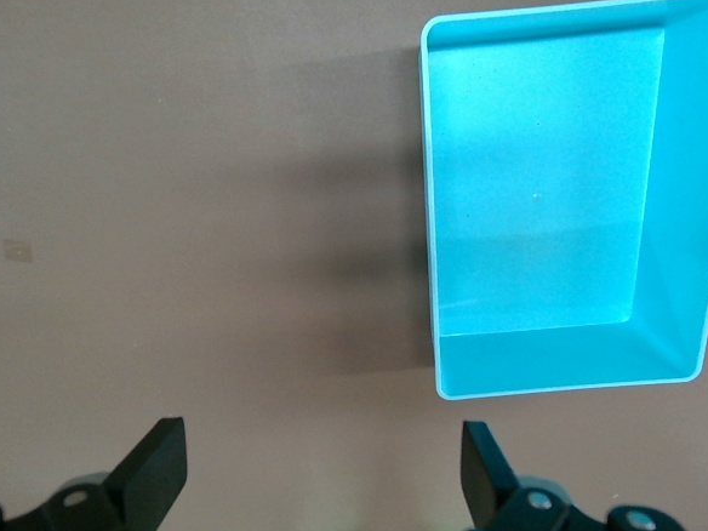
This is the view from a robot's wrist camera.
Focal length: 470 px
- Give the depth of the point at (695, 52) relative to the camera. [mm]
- About 381 mm.
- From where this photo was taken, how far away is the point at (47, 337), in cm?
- Somewhere near 53 cm.
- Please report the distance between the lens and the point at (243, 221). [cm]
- Looks like 48 cm.
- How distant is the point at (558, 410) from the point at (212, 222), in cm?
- Around 45 cm.
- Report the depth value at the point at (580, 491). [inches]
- It's roughly 24 in from the lens.
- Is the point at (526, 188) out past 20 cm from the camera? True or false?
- True
